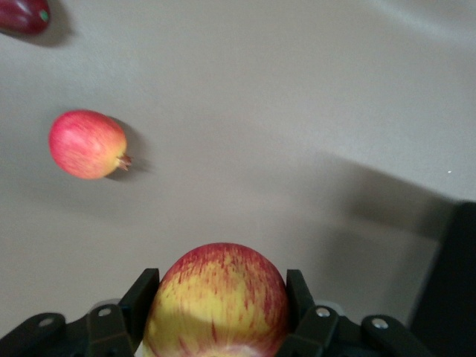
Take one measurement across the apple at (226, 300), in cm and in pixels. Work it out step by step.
Actual size ≈ 5.9 cm
Edges: (154, 300), (287, 300)
Apparent size = 287 − 154 = 133 px
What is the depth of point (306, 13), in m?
0.36
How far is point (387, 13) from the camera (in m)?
0.37
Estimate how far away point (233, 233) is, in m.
0.41
